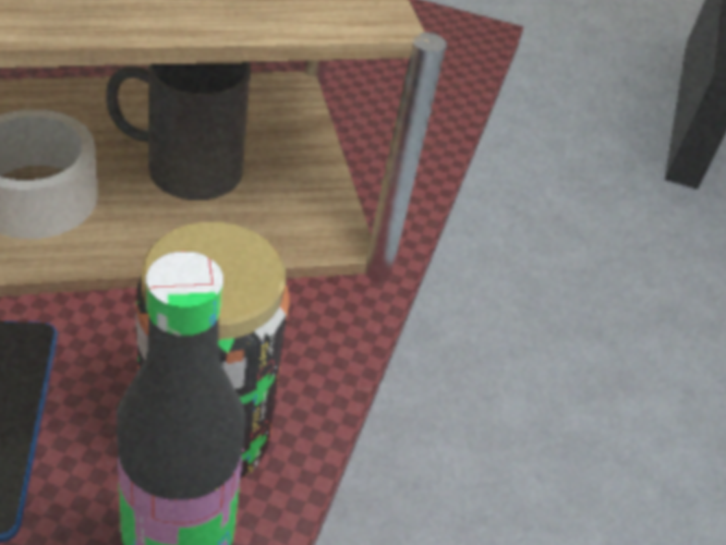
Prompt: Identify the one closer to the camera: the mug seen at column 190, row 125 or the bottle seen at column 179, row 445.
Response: The bottle.

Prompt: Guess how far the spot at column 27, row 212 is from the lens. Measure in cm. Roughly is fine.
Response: 67 cm.

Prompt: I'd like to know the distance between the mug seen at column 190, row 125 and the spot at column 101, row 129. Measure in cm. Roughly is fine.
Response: 13 cm.

